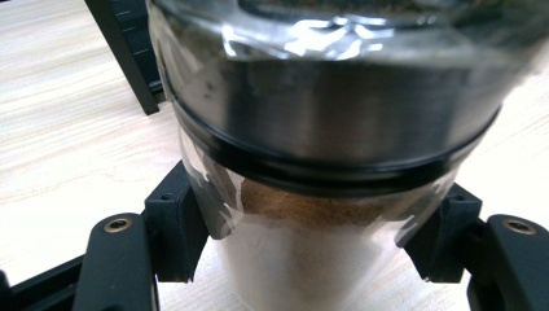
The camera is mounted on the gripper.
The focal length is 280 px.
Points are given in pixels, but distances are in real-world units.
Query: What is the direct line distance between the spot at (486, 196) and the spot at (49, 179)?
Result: Looks like 28.8 cm.
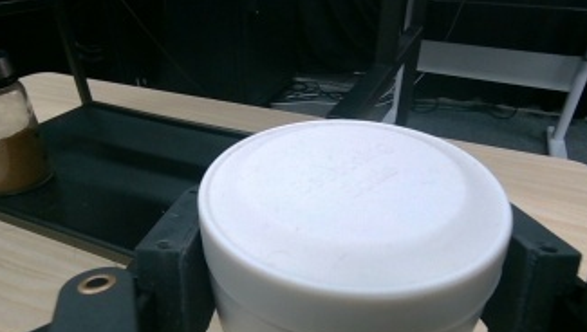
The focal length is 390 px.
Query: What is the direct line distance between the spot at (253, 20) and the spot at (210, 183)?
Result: Looks like 146.9 cm.
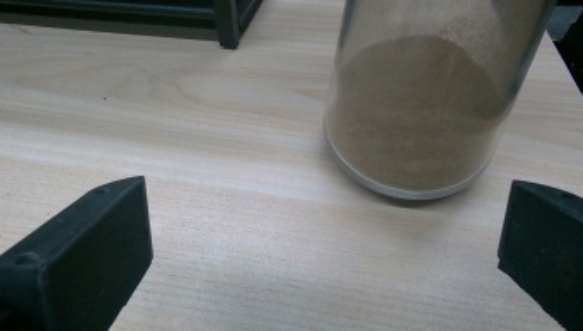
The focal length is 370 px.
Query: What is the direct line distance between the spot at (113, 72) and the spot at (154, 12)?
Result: Looks like 3.2 cm.
